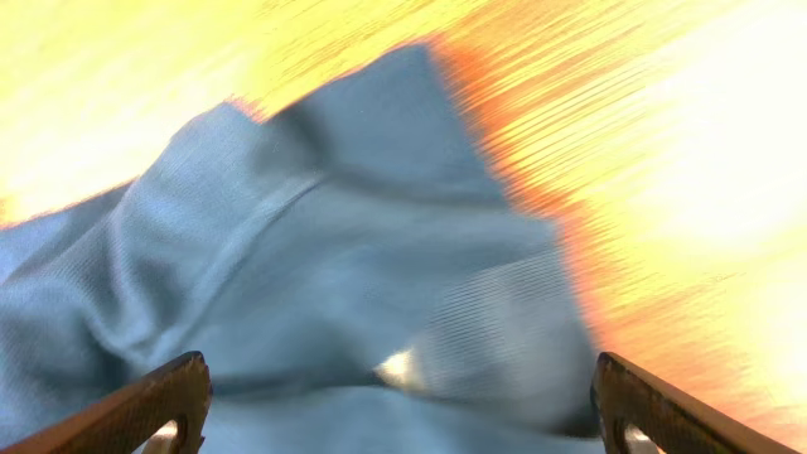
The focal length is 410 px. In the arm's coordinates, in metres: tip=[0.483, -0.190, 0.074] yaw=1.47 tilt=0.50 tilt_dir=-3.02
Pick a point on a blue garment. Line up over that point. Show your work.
Blue garment: pixel (315, 245)
Going straight down, the gripper lands at: (425, 311)
Gap right in the image ~ -0.049 m
Gap up in the image ~ 0.028 m
Image right, in the arm's axes = (cos(yaw), sin(yaw)) = (cos(1.47), sin(1.47)) = (0.101, 0.995)
Image up, in the arm's axes = (-sin(yaw), cos(yaw)) = (-0.995, 0.101)
Move = gap right * image right + gap up * image up = -0.049 * (0.101, 0.995) + 0.028 * (-0.995, 0.101) = (-0.033, -0.046) m
New position = tip + move = (0.483, -0.190) + (-0.033, -0.046) = (0.450, -0.236) m
Length of the move = sqrt((-0.033)**2 + (-0.046)**2) = 0.057 m
Lined up already (within 0.02 m)? 0.057 >= 0.02, so no
